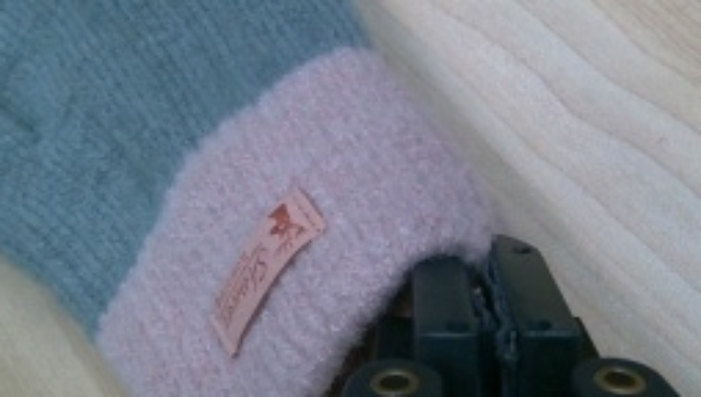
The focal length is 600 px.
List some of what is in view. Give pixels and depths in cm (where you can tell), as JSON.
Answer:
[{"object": "pink cuff", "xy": [321, 257], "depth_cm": 10.5}, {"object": "small pink label", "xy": [269, 268]}]

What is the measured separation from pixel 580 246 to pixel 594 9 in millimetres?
71

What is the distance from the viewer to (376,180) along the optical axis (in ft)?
0.37

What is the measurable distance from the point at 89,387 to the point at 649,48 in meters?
0.18

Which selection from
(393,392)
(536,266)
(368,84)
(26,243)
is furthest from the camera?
(26,243)

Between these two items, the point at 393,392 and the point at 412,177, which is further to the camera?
the point at 412,177

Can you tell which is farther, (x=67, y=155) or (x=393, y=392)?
(x=67, y=155)

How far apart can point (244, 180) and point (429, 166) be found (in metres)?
0.05

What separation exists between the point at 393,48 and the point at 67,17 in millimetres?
91

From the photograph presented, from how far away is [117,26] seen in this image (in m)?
0.18

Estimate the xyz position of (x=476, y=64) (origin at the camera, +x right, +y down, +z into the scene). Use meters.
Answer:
(0.036, -0.038, 0.171)

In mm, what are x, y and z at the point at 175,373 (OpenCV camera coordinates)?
(-36, 37, 127)

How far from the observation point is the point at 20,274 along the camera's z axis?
17.9cm

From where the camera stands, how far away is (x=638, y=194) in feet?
0.49

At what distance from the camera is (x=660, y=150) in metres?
0.15

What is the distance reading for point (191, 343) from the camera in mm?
126

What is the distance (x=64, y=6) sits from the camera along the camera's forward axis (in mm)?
181

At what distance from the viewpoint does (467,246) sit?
102mm
